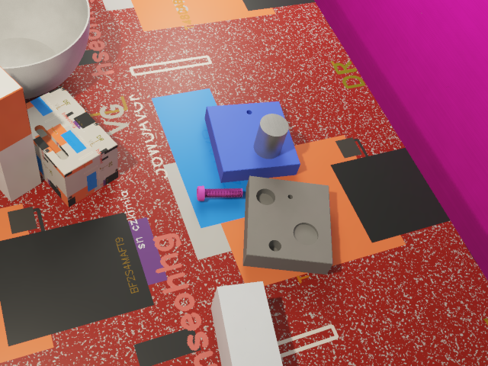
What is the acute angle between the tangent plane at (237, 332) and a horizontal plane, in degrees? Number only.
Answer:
0
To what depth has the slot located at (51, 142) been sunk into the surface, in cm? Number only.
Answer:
0.7
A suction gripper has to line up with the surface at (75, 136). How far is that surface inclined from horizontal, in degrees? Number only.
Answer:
0
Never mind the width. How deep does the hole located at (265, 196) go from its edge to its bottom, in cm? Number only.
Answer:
0.9
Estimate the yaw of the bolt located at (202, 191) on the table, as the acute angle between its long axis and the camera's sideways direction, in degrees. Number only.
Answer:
7
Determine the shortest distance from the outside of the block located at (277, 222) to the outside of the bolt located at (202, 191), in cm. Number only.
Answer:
0.4
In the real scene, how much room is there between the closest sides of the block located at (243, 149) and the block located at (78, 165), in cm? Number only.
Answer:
10.6
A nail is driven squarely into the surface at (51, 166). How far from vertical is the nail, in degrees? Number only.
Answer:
89
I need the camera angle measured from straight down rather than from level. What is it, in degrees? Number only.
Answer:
35
